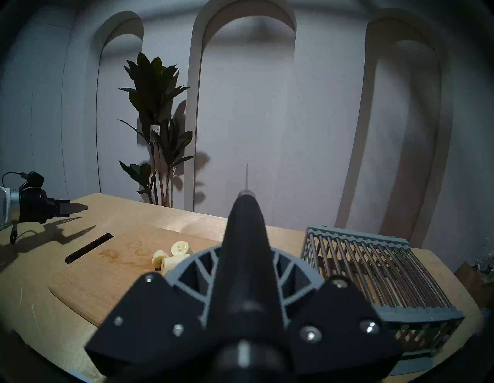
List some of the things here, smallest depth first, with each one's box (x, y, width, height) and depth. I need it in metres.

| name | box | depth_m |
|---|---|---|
| wooden cutting board | [48, 225, 171, 101] | 0.253 |
| banana piece | [161, 254, 29, 22] | 0.295 |
| banana piece | [152, 250, 17, 19] | 0.312 |
| banana piece | [171, 241, 21, 15] | 0.336 |
| green potted plant | [119, 53, 74, 153] | 1.257 |

